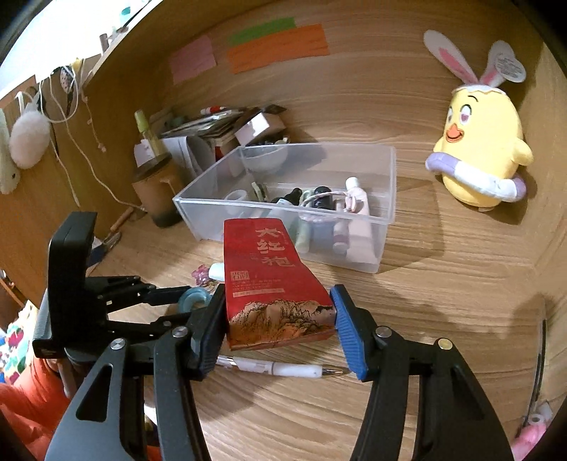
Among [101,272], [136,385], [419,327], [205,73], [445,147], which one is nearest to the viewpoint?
[136,385]

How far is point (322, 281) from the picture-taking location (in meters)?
0.213

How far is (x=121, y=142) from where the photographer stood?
399 millimetres

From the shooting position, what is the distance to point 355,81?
292 millimetres

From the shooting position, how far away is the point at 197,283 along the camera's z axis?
0.811 feet

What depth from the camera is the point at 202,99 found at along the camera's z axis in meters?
0.427

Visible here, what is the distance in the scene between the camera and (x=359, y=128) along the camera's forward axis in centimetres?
35.1

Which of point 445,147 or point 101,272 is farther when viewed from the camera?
point 101,272

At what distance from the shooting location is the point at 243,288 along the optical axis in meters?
0.112

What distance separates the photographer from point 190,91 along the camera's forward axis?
0.419 meters

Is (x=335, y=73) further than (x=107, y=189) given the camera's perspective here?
No

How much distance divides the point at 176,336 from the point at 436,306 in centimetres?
20.5

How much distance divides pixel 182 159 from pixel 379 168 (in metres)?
0.333

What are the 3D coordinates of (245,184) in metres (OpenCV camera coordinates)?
(-0.061, -0.090, 0.376)

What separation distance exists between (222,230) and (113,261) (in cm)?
26.5

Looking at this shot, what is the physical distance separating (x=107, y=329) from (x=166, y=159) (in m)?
0.281

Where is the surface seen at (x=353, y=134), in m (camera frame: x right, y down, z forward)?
(0.140, -0.192, 0.364)

